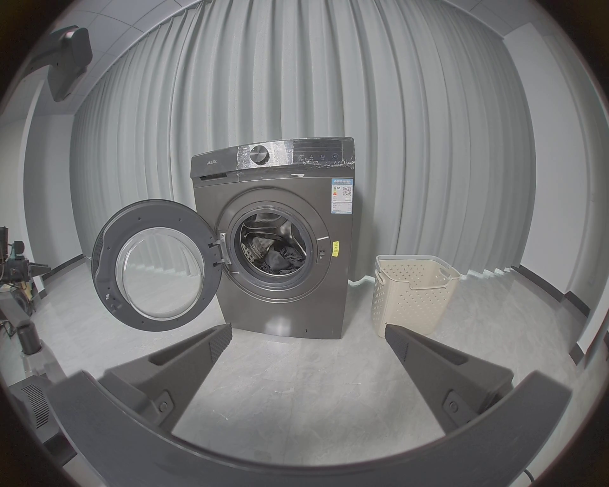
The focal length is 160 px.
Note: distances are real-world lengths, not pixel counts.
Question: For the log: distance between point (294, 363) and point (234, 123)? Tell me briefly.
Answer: The real-world distance between point (294, 363) and point (234, 123) is approximately 140.1cm.

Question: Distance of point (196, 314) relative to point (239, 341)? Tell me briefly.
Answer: The 3D distance between point (239, 341) and point (196, 314) comes to 28.7cm.

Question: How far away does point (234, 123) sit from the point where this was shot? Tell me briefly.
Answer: The depth of point (234, 123) is 89.1cm.

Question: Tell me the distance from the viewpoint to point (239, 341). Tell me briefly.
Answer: The distance between the lens and point (239, 341) is 70.3cm.

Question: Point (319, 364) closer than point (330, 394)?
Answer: no

